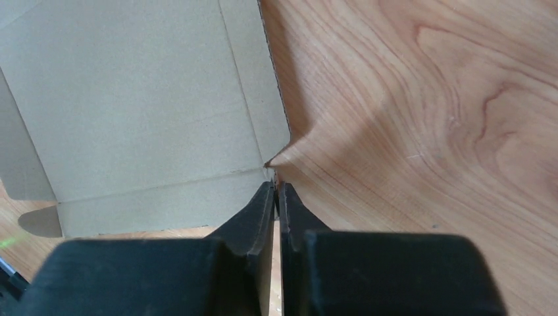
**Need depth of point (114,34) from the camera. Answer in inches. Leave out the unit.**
6.5

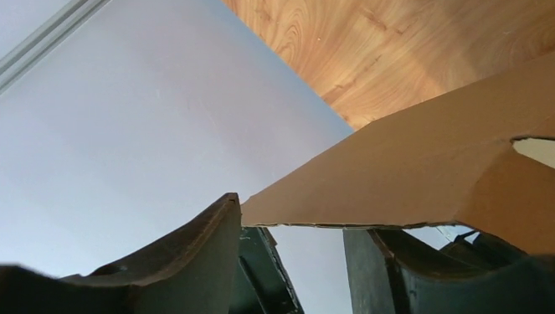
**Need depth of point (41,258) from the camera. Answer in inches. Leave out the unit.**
27.4

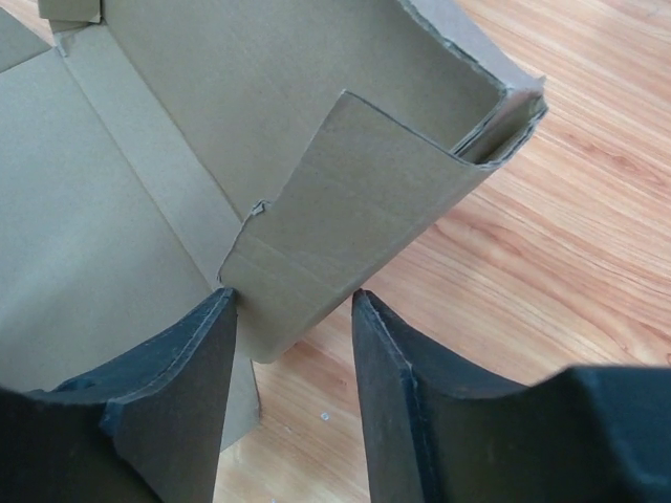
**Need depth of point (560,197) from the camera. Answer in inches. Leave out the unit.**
9.3

